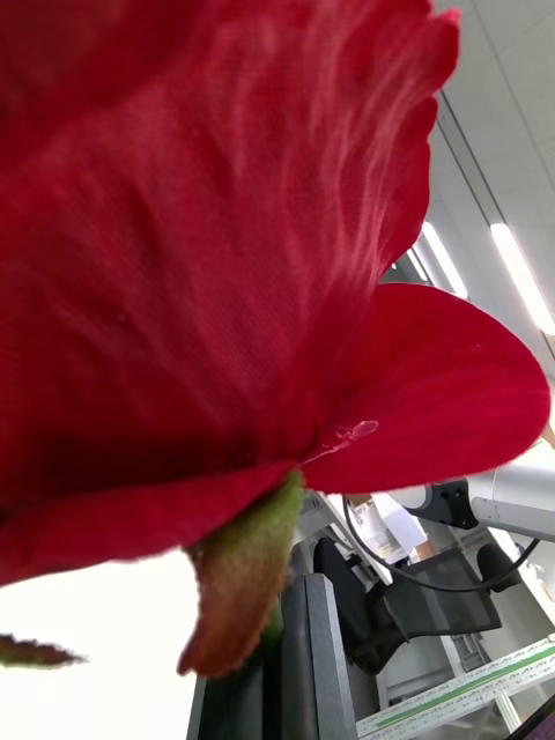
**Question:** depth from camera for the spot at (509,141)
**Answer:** 11.2 feet.

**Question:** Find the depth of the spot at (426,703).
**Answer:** About 8.0 feet from the camera.

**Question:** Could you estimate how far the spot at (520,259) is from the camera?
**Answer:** Maybe 13.7 feet.

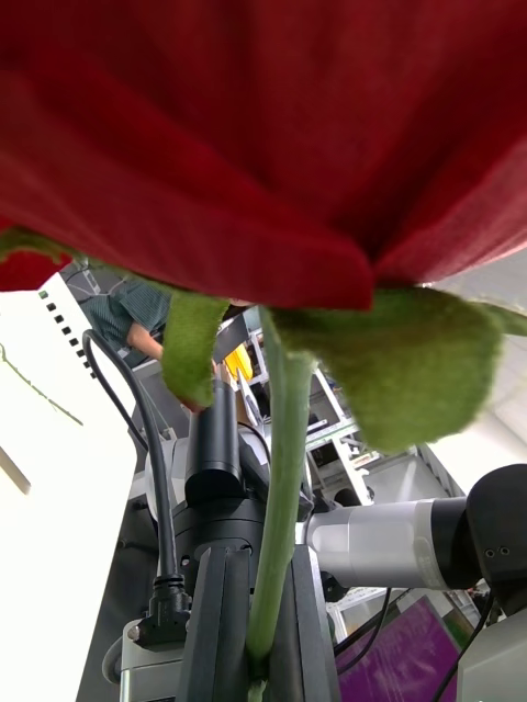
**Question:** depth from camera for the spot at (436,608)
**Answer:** 4.8 feet.

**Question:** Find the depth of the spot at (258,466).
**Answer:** About 1.0 feet from the camera.

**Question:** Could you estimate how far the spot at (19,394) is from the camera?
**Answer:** Maybe 2.3 feet.

